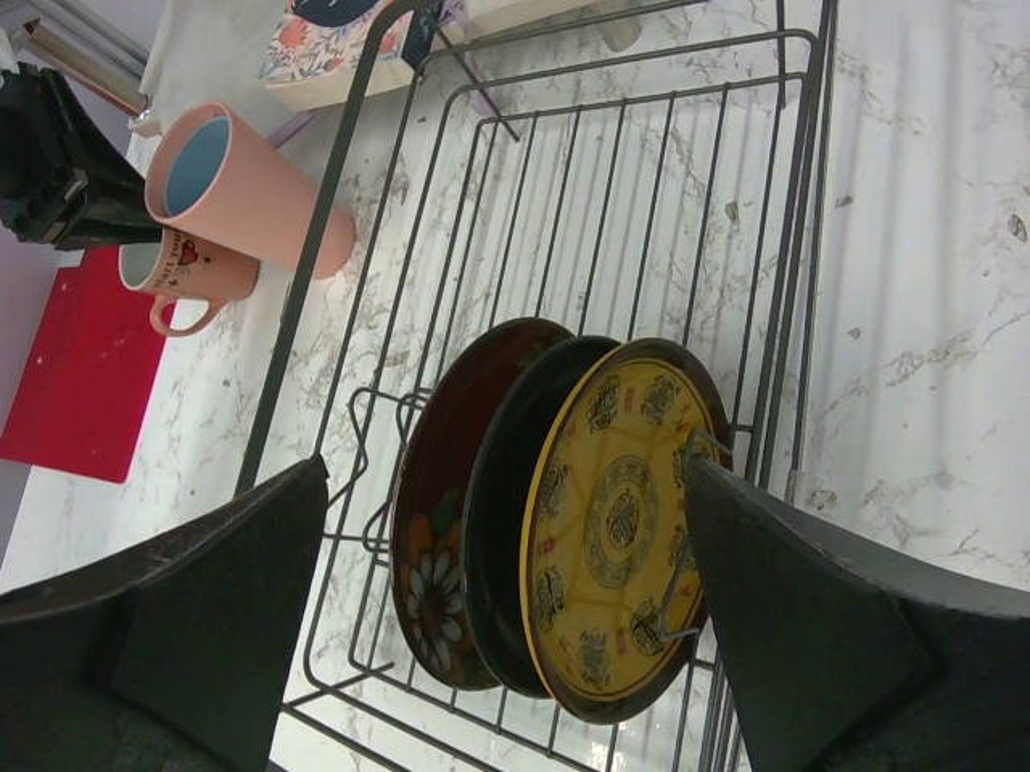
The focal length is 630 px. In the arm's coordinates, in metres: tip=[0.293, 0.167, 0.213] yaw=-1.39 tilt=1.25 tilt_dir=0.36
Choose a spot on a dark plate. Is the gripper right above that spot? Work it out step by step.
Dark plate: at (517, 433)
Spot straight below the gripper: (703, 542)
Gap right in the image ~ -0.030 m
Gap up in the image ~ 0.029 m
Image right, in the arm's axes = (cos(yaw), sin(yaw)) = (cos(-1.39), sin(-1.39)) = (0.180, -0.984)
Image up, in the arm's axes = (-sin(yaw), cos(yaw)) = (0.984, 0.180)
Move = gap right * image right + gap up * image up = -0.030 * (0.180, -0.984) + 0.029 * (0.984, 0.180) = (0.023, 0.035) m
Target = tip + move = (0.293, 0.167) + (0.023, 0.035) = (0.316, 0.202) m
Length of the move = sqrt(0.023**2 + 0.035**2) = 0.042 m
Lined up (within 0.02 m)? 0.042 >= 0.02, so no
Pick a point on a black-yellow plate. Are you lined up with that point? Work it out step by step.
Black-yellow plate: at (605, 539)
Spot straight below the gripper: (703, 542)
Gap right in the image ~ -0.019 m
Gap up in the image ~ -0.004 m
Image right, in the arm's axes = (cos(yaw), sin(yaw)) = (cos(-1.39), sin(-1.39)) = (0.180, -0.984)
Image up, in the arm's axes = (-sin(yaw), cos(yaw)) = (0.984, 0.180)
Move = gap right * image right + gap up * image up = -0.019 * (0.180, -0.984) + (-0.004) * (0.984, 0.180) = (-0.007, 0.018) m
Target = tip + move = (0.293, 0.167) + (-0.007, 0.018) = (0.286, 0.185) m
Length of the move = sqrt((-0.007)**2 + 0.018**2) = 0.019 m
Lined up (within 0.02 m)? 0.019 < 0.02, so yes
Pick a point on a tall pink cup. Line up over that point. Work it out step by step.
Tall pink cup: at (219, 184)
Spot straight below the gripper: (703, 542)
Gap right in the image ~ -0.239 m
Gap up in the image ~ 0.218 m
Image right, in the arm's axes = (cos(yaw), sin(yaw)) = (cos(-1.39), sin(-1.39)) = (0.180, -0.984)
Image up, in the arm's axes = (-sin(yaw), cos(yaw)) = (0.984, 0.180)
Move = gap right * image right + gap up * image up = -0.239 * (0.180, -0.984) + 0.218 * (0.984, 0.180) = (0.171, 0.274) m
Target = tip + move = (0.293, 0.167) + (0.171, 0.274) = (0.464, 0.441) m
Length of the move = sqrt(0.171**2 + 0.274**2) = 0.323 m
Already lined up (within 0.02 m)? 0.323 >= 0.02, so no
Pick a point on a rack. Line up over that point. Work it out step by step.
Rack: at (623, 197)
Spot straight below the gripper: (703, 542)
Gap right in the image ~ -0.024 m
Gap up in the image ~ 0.210 m
Image right, in the arm's axes = (cos(yaw), sin(yaw)) = (cos(-1.39), sin(-1.39)) = (0.180, -0.984)
Image up, in the arm's axes = (-sin(yaw), cos(yaw)) = (0.984, 0.180)
Move = gap right * image right + gap up * image up = -0.024 * (0.180, -0.984) + 0.210 * (0.984, 0.180) = (0.202, 0.061) m
Target = tip + move = (0.293, 0.167) + (0.202, 0.061) = (0.495, 0.228) m
Length of the move = sqrt(0.202**2 + 0.061**2) = 0.211 m
Already lined up (within 0.02 m)? 0.211 >= 0.02, so no
